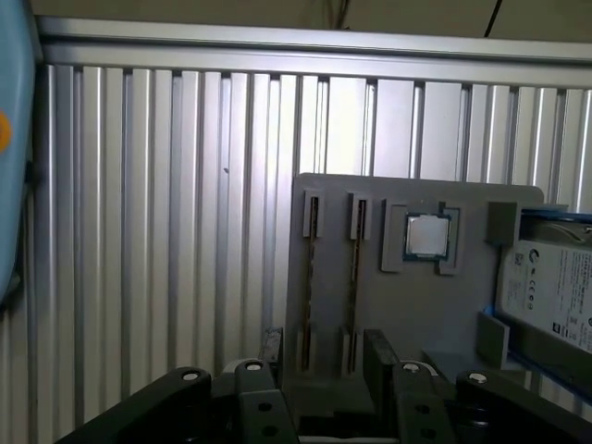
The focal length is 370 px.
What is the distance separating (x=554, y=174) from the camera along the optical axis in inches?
11.81

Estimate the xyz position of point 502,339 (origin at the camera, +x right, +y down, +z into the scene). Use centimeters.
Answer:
(15.3, 8.5, 26.9)

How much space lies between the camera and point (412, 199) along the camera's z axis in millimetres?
292

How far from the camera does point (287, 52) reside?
29.4 cm

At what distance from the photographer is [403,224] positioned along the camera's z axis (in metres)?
0.29

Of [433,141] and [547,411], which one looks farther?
[433,141]

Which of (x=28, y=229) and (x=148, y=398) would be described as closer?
(x=148, y=398)

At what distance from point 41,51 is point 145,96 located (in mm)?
78

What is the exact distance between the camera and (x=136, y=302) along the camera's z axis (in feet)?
1.00

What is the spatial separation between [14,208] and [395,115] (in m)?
0.30

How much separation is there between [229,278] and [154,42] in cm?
20.1

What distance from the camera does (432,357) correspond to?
0.967ft

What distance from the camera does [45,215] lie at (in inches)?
11.80

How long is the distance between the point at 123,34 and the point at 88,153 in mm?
98

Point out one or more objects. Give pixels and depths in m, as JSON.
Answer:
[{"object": "ram", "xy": [351, 278], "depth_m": 0.299}, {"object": "hard drive", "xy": [546, 288], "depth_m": 0.241}, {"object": "processor chip", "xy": [427, 236], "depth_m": 0.285}]

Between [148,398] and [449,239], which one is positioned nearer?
[148,398]

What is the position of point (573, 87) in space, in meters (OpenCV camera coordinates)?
(0.225, -0.113, 0.295)

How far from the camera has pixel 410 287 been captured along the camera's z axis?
0.30m
